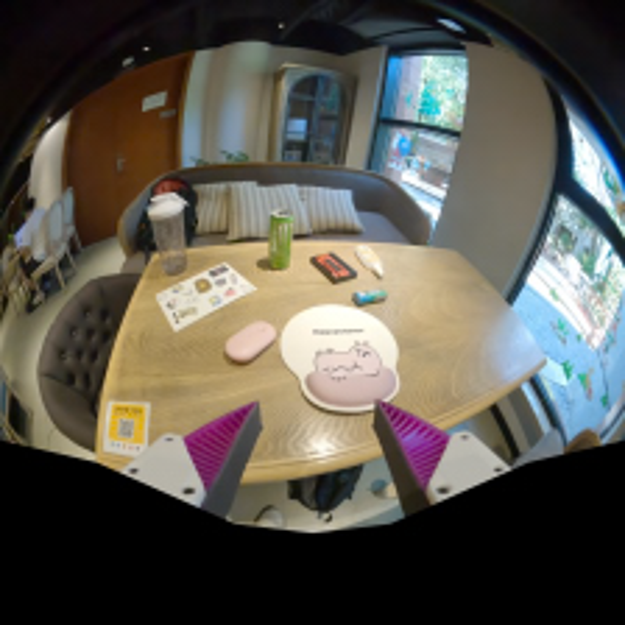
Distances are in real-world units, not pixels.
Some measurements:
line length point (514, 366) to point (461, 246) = 1.0 m.
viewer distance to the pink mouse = 0.4 m.
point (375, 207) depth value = 1.6 m.
